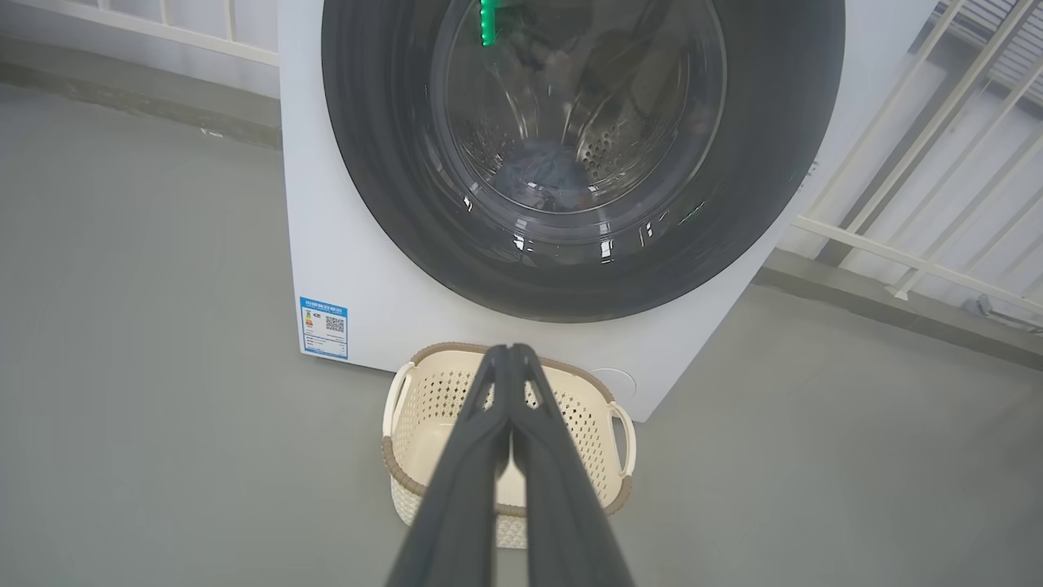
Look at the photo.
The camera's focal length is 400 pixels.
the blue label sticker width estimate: 64 mm
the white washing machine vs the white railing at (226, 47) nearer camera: the white washing machine
